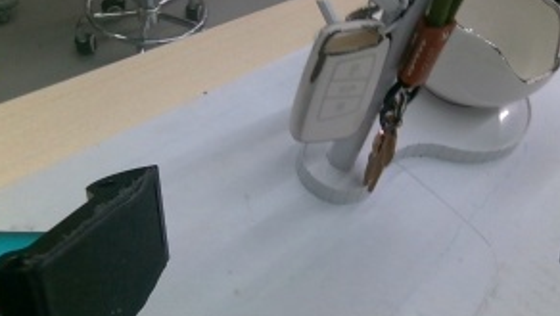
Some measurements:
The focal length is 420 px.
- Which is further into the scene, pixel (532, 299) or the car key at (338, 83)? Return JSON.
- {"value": "pixel (532, 299)"}
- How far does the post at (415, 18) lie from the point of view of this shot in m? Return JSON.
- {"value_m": 0.185}
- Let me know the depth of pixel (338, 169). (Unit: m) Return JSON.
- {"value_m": 0.279}
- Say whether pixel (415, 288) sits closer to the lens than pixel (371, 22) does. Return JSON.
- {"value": false}
